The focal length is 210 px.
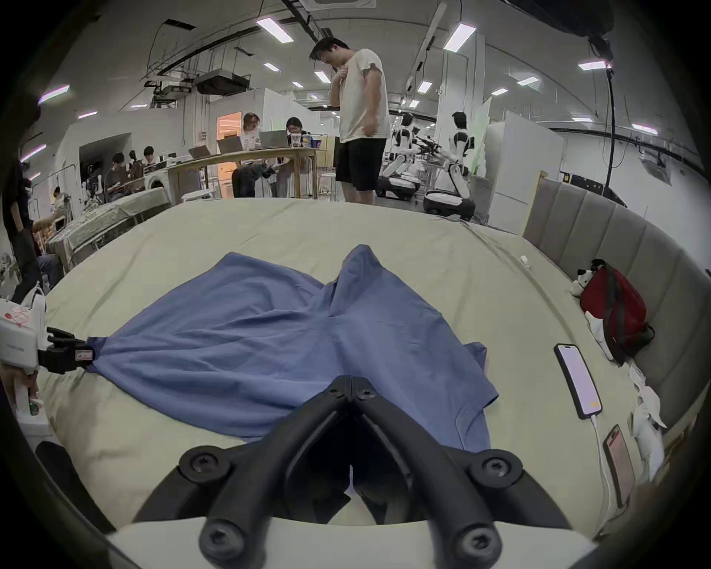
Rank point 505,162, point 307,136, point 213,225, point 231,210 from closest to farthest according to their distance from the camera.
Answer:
point 213,225, point 231,210, point 307,136, point 505,162

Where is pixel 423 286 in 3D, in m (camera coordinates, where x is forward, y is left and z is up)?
(0.399, -0.133, -0.003)

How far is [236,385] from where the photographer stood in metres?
0.171

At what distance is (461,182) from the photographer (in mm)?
2380

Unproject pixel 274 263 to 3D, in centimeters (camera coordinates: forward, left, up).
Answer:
(39.8, 16.2, 4.1)

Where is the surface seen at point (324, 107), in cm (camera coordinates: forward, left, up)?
(586.4, 111.6, 642.9)

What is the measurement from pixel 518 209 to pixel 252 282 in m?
3.307

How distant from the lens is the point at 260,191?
250.3 centimetres

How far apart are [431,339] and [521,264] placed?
518 millimetres

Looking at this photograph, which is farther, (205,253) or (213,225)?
(213,225)

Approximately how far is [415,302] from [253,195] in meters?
2.687

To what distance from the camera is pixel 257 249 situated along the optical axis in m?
0.469

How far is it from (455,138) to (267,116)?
571.6 cm

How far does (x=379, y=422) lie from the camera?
6.9cm

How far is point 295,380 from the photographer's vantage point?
20.2 centimetres

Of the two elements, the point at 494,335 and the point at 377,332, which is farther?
the point at 494,335

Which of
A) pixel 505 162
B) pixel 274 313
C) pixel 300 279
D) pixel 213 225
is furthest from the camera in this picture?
pixel 505 162

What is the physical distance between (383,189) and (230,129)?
19.236ft

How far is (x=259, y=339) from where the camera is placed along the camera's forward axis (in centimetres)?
24.1

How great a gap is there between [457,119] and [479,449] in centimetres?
313.7

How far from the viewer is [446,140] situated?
418.7cm

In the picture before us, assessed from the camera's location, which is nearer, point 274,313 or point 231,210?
point 274,313

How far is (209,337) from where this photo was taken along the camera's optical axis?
0.233m
